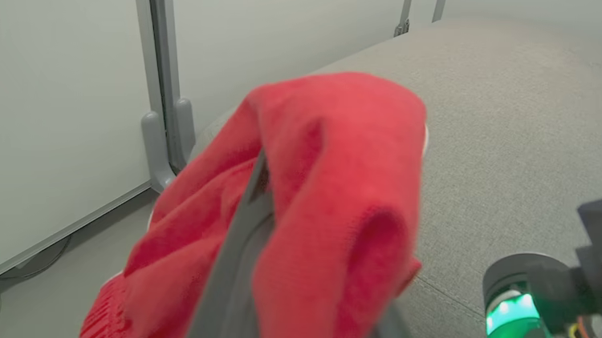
pixel (362, 9) depth: 1265mm
additional distance pixel (50, 225) beyond pixel (63, 62): 122mm
depth at pixel (140, 58): 706mm
